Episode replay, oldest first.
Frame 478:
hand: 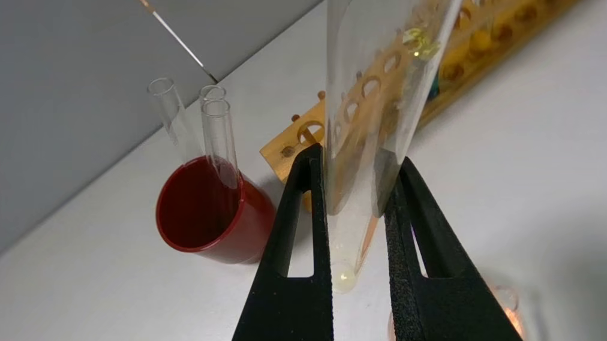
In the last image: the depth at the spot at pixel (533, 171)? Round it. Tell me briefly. It's roughly 32 centimetres from the lens.
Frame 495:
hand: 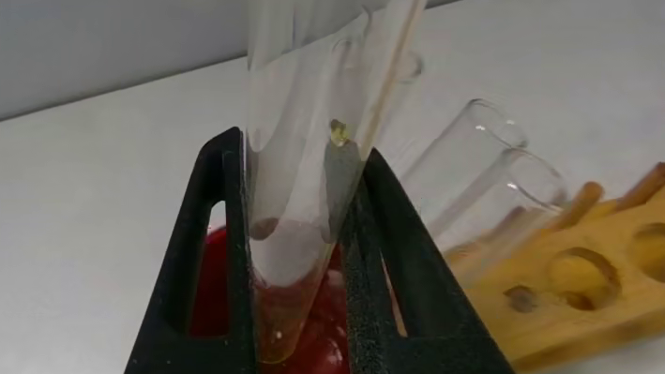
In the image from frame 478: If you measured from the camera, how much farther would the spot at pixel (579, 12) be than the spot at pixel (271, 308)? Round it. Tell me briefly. The gap is 29 centimetres.
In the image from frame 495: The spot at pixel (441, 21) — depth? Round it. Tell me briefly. Roughly 39 centimetres from the viewpoint.
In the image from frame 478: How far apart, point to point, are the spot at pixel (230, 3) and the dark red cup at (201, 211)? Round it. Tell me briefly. Around 23 centimetres.
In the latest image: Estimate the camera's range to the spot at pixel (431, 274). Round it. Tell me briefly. It's about 9 centimetres away.
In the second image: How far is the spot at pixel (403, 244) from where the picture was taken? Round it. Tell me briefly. 10 centimetres.
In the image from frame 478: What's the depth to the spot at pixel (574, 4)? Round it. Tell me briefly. Maybe 37 centimetres.
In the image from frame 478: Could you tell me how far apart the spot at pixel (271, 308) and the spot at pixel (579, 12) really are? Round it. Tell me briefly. approx 44 centimetres
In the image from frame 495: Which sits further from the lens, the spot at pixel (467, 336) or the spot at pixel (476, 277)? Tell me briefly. The spot at pixel (476, 277) is further.
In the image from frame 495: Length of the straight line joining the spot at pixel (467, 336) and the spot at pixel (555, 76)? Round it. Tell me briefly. 32 centimetres
